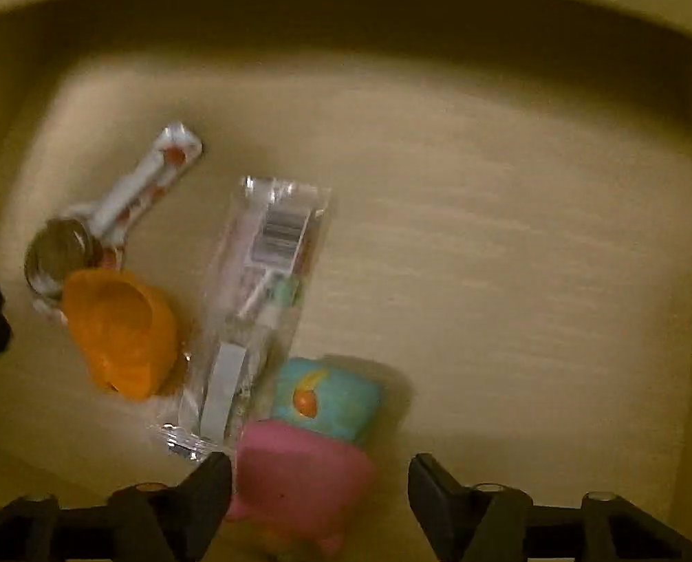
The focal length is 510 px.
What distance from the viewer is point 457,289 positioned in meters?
0.175

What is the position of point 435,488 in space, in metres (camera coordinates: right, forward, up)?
(0.019, 0.100, -0.042)

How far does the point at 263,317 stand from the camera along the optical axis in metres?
0.178

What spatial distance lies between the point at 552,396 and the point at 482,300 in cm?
4.1

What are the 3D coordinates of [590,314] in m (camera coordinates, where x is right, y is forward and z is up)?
(0.086, 0.170, -0.010)

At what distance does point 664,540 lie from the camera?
0.207 feet

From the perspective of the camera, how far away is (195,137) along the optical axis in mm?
194

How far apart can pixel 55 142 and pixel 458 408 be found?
0.203m

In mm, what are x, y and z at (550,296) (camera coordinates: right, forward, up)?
(71, 172, -4)

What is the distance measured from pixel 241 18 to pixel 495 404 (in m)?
0.189

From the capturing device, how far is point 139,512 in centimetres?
7.9

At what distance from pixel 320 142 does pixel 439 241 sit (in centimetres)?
5.8

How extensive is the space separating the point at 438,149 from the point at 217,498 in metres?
0.141

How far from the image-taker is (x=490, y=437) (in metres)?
0.164

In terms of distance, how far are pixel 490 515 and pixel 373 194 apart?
0.415 feet

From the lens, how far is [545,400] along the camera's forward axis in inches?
6.50

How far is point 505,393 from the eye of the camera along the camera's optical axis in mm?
166

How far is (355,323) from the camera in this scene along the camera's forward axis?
174 millimetres
